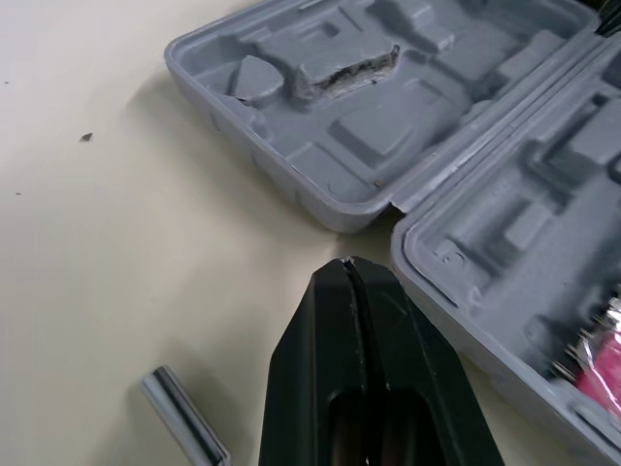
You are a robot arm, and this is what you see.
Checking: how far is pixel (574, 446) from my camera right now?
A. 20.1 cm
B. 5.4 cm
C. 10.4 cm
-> C.
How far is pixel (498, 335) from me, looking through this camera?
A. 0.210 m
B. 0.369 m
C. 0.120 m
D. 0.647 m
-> C.
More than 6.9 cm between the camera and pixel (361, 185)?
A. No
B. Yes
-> B.
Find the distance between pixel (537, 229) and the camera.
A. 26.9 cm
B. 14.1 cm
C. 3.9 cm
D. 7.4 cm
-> B.
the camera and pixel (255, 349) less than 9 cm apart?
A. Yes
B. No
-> B.
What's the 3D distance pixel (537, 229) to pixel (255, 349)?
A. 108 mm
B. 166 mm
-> A.
